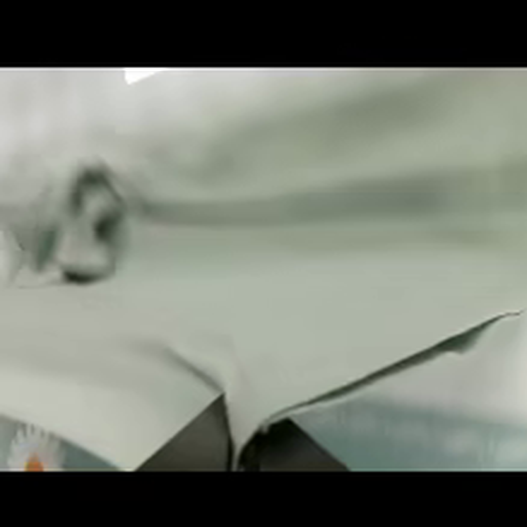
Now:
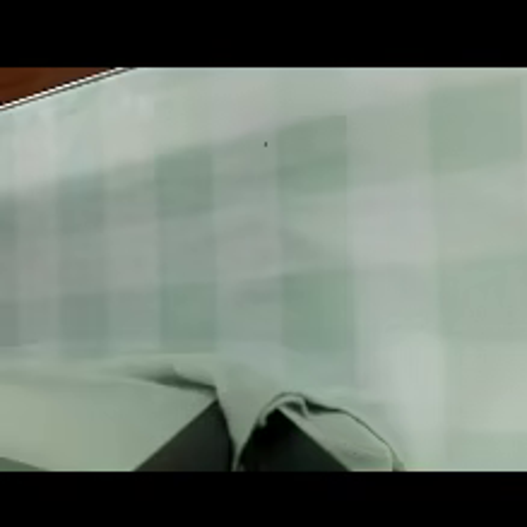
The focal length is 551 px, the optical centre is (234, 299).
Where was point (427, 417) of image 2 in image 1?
out of view
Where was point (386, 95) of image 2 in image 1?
out of view
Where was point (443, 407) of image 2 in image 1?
out of view
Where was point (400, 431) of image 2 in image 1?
out of view
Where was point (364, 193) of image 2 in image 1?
out of view
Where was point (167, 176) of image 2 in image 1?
out of view
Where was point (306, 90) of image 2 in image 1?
out of view
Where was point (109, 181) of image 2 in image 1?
out of view
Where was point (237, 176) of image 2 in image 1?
out of view
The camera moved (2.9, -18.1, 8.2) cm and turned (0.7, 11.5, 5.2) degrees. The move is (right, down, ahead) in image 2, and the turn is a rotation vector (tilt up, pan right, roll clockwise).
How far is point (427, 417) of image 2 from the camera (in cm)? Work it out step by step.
Match in image 1: out of view, so can't triangulate
Depth by eye ~ 26.5 cm
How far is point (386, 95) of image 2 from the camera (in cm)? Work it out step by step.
Match in image 1: out of view, so can't triangulate
Depth by eye ~ 27.7 cm
